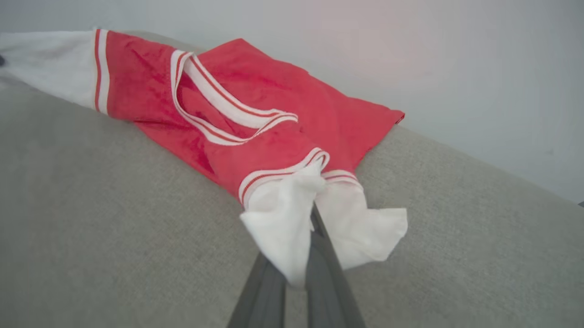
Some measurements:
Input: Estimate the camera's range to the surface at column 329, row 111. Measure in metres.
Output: 0.258 m
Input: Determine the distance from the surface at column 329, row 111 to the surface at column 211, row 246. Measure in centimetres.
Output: 18.6 cm
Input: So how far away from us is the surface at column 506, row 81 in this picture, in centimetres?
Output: 30.2 cm
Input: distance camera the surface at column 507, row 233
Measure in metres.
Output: 0.213 m
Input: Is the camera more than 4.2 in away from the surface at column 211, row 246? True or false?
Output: True
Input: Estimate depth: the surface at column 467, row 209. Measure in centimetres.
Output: 22.7 cm
